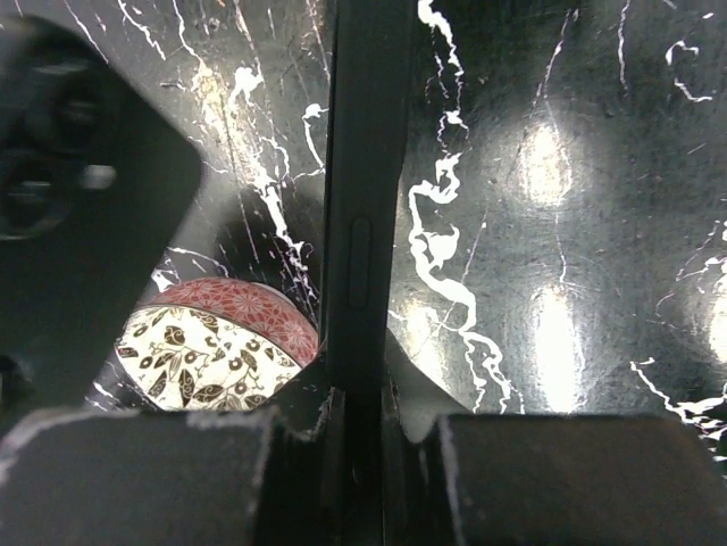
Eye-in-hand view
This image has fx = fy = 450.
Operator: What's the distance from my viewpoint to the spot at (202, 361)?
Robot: 27.4 cm.
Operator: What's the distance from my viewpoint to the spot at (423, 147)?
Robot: 17.8 cm.
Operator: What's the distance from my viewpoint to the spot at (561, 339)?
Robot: 22.4 cm.
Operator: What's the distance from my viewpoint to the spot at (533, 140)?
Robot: 16.6 cm.
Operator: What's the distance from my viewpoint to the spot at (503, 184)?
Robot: 18.0 cm.
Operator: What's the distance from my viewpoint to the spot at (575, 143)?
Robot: 16.2 cm.
